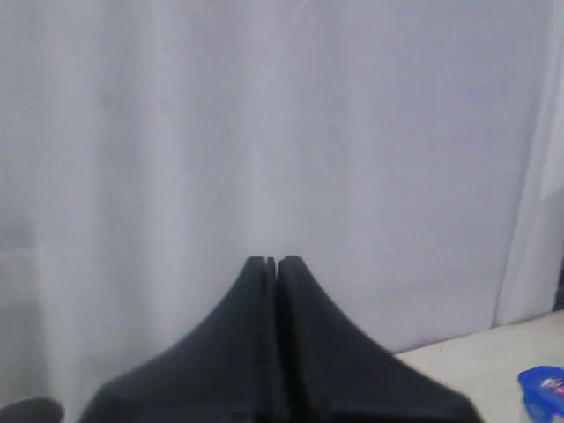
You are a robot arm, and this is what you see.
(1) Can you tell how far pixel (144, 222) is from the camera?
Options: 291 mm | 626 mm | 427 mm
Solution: 626 mm
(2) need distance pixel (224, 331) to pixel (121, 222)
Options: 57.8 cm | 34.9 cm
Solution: 57.8 cm
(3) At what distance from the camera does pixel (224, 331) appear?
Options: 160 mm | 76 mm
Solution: 76 mm
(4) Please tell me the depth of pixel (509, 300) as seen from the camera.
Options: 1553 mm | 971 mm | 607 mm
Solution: 971 mm
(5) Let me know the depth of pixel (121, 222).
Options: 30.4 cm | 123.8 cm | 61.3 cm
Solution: 61.3 cm
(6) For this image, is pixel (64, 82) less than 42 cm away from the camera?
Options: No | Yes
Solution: No
